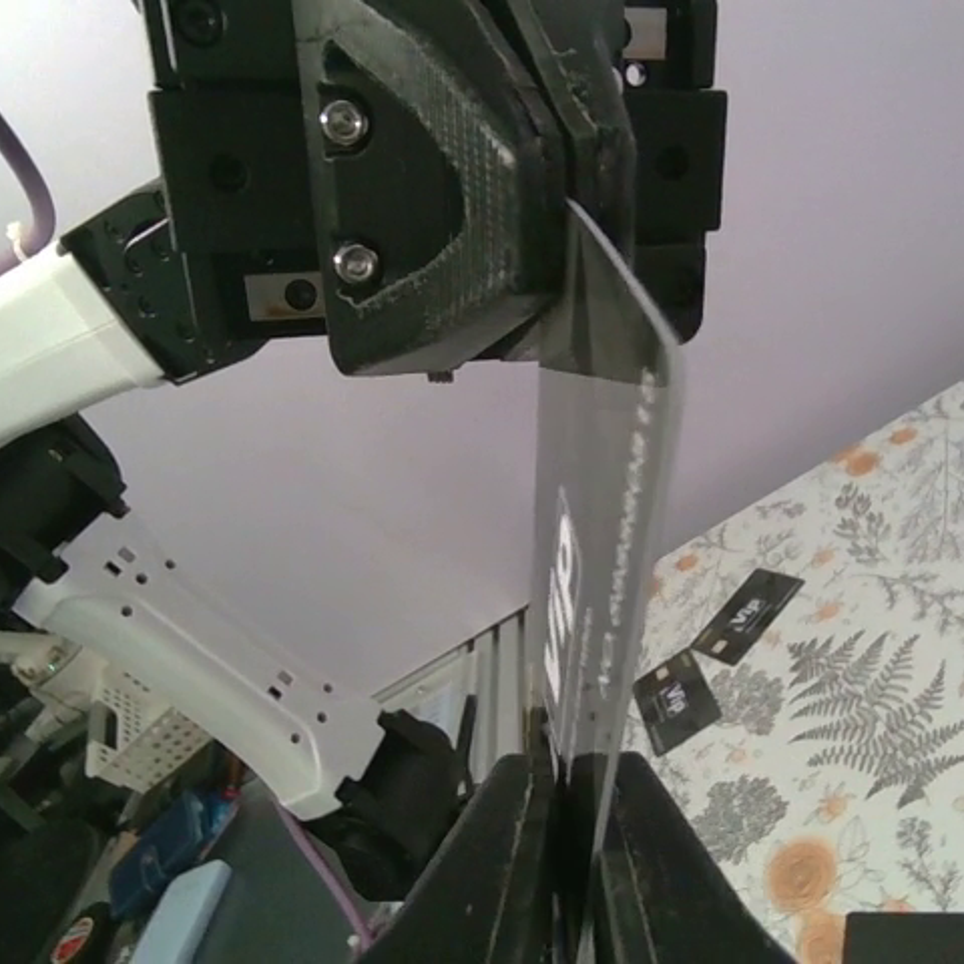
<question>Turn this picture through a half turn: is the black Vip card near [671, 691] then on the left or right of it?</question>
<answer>Left</answer>
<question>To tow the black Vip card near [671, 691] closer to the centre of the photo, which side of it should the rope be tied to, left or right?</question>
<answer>Left</answer>
